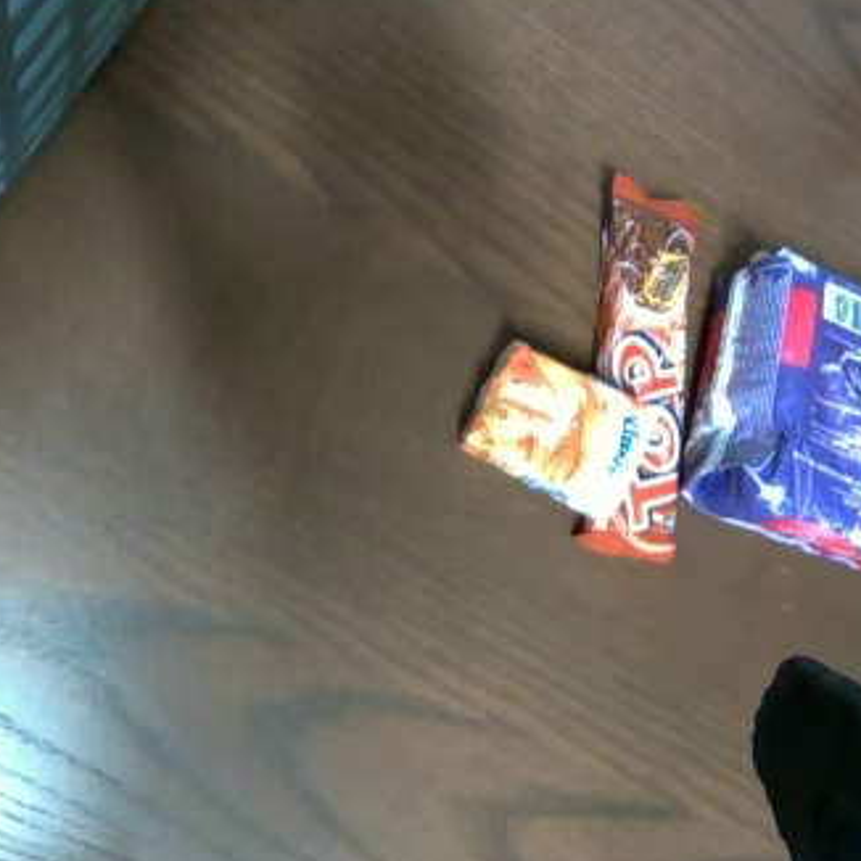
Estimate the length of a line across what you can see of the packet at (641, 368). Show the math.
Physical size ≈ 4.1 cm
Opposite edges: (598, 365), (685, 372)
Apparent size = √((685 − 598)² + (372 − 365)²) = 87 px
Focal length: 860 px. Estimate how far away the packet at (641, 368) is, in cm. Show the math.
Depth = focal length × physical size / apparent size = 860 × 4.1 / 87 = 40.5 cm
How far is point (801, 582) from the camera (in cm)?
43.5
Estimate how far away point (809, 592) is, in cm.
43.5
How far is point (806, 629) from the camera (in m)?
0.433
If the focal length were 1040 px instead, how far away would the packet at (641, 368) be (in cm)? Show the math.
Depth = focal length × physical size / apparent size = 1040 × 4.1 / 87 = 49.0 cm
